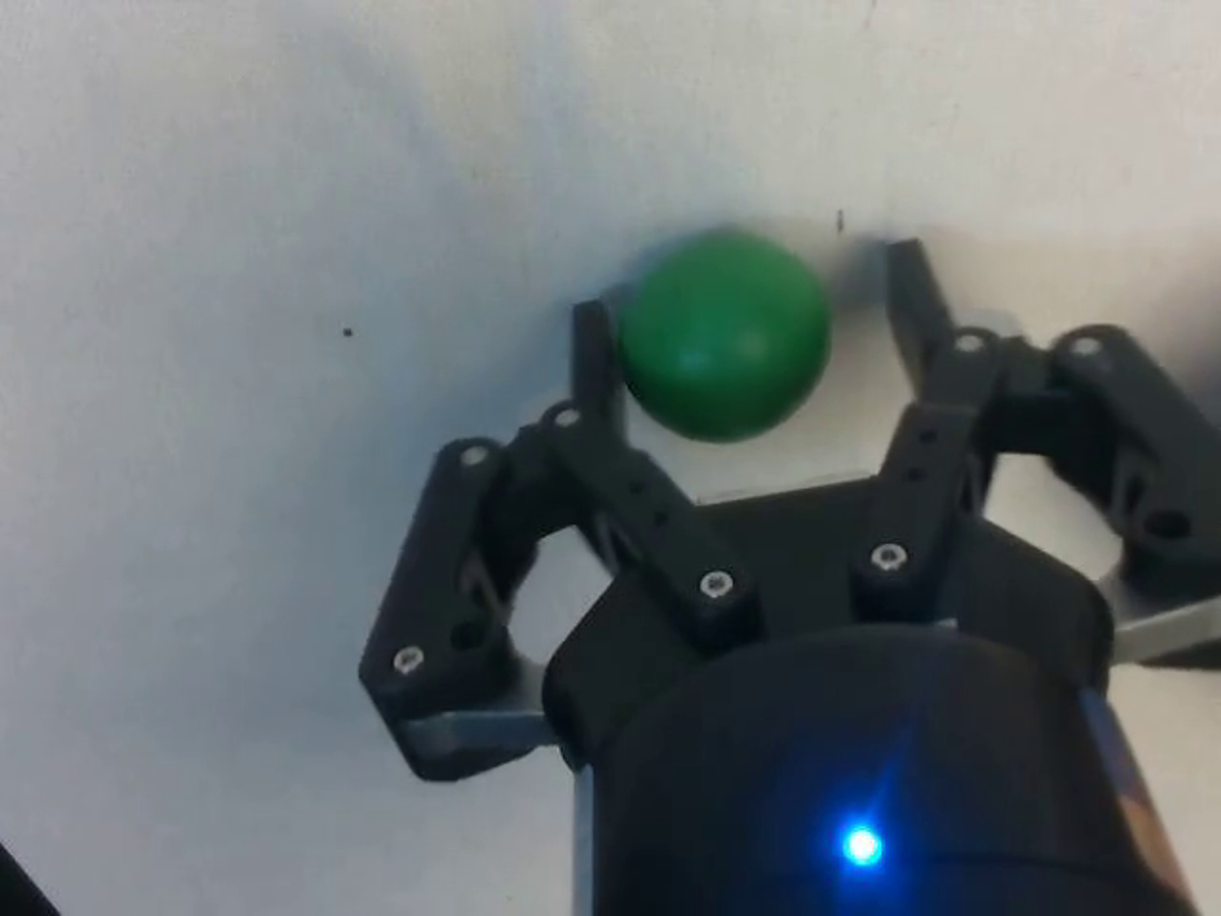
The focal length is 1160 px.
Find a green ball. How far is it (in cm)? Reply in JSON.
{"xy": [725, 334], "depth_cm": 22.4}
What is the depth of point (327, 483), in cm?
30.1
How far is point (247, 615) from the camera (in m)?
0.336
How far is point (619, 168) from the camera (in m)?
0.239
